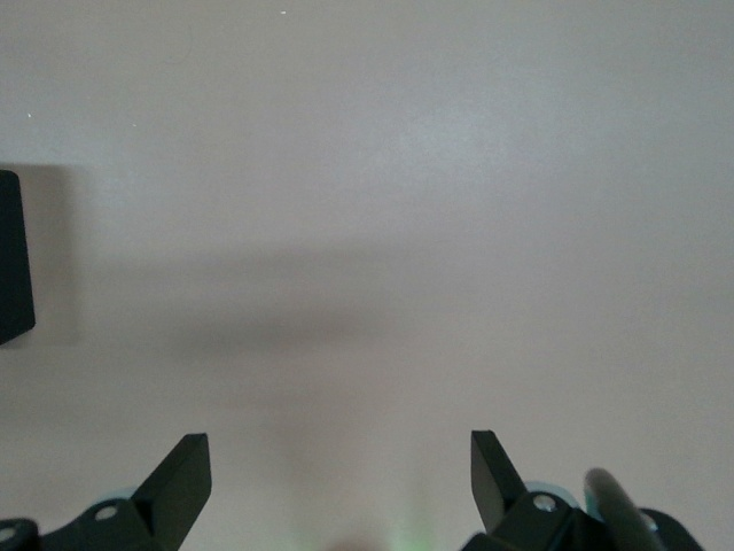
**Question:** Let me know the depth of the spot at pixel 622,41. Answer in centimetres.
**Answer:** 54.0cm.

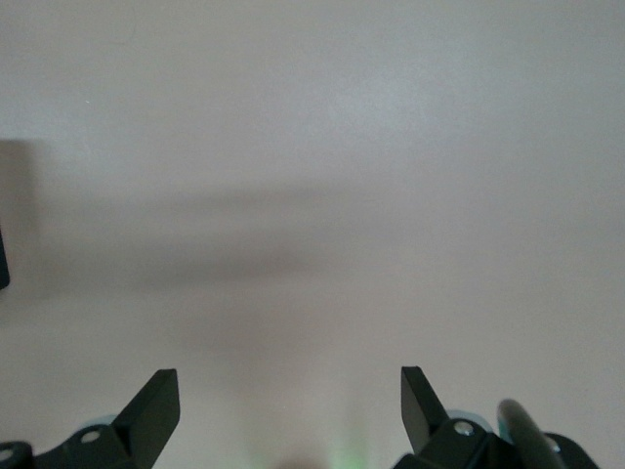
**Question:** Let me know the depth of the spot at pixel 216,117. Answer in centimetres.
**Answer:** 54.2cm.

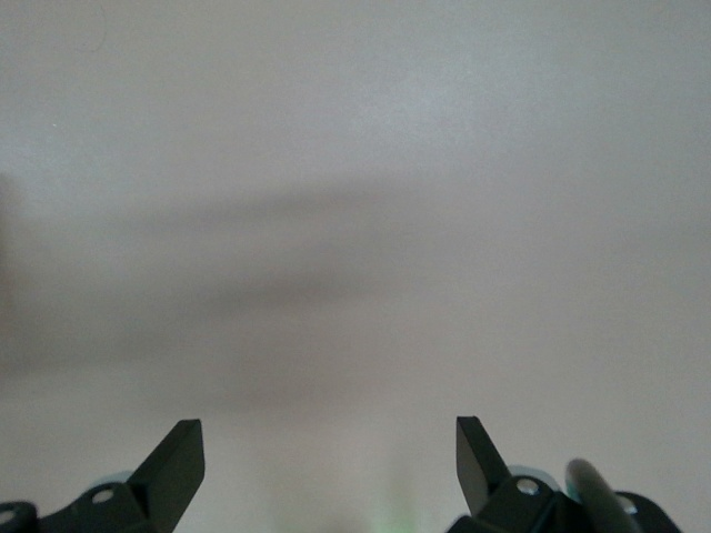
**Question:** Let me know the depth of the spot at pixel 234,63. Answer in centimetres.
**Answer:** 47.8cm.

